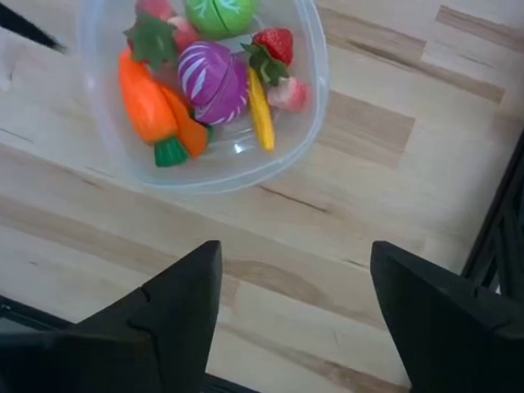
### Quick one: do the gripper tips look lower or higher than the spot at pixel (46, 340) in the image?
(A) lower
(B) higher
(B) higher

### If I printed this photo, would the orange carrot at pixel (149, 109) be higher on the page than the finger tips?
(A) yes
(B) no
(A) yes

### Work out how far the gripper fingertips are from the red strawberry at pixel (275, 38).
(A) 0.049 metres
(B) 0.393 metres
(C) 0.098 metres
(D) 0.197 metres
(D) 0.197 metres

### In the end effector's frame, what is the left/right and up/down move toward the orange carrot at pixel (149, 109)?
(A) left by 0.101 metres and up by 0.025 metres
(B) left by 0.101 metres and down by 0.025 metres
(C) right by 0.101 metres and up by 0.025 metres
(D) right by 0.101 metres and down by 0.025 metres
(A) left by 0.101 metres and up by 0.025 metres

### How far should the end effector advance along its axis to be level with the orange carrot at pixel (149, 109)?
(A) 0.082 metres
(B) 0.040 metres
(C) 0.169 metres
(C) 0.169 metres

